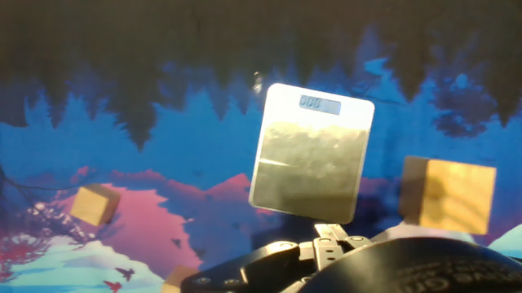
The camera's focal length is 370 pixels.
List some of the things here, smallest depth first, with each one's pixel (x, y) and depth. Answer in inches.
wooden block: [436, 194]; 12.6 in
wooden block: [95, 204]; 13.9 in
silver digital scale: [312, 145]; 14.5 in

